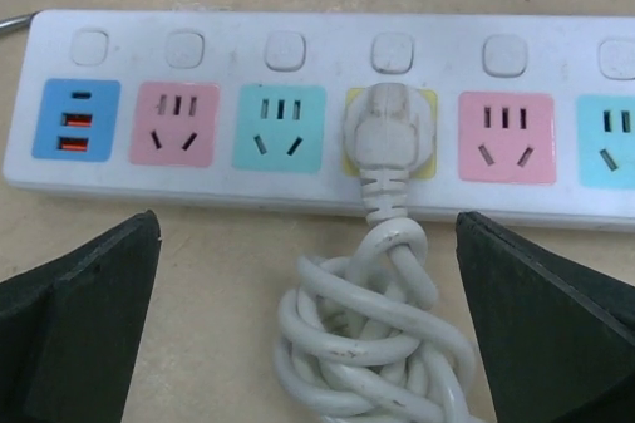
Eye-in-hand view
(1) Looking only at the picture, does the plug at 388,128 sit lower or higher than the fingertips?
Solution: Higher
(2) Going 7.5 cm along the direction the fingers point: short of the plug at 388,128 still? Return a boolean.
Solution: False
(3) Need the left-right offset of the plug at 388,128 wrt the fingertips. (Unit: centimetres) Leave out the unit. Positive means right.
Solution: +2.5
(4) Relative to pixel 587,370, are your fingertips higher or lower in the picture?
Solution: Higher
